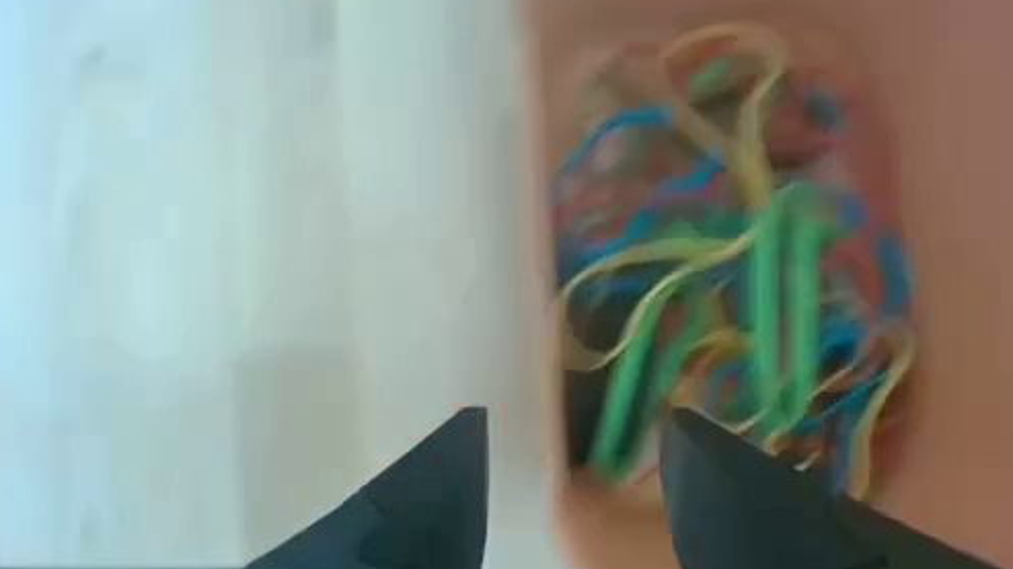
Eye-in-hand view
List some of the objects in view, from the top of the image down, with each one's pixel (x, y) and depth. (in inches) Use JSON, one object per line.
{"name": "green rubber band", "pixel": [714, 74], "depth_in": 9.4}
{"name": "blue rubber band", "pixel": [824, 105], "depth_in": 9.2}
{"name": "blue rubber band", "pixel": [646, 116], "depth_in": 9.5}
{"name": "blue rubber band", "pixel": [853, 214], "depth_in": 9.1}
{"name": "blue rubber band", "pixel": [642, 224], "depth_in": 8.9}
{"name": "green rubber band", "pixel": [808, 235], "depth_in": 9.0}
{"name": "blue rubber band", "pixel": [890, 257], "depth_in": 9.0}
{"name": "blue rubber band", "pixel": [726, 274], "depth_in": 8.9}
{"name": "green rubber band", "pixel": [763, 284], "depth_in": 8.9}
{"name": "blue rubber band", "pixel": [845, 333], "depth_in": 8.9}
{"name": "green rubber band", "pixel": [615, 448], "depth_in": 9.1}
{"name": "blue rubber band", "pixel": [841, 465], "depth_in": 8.9}

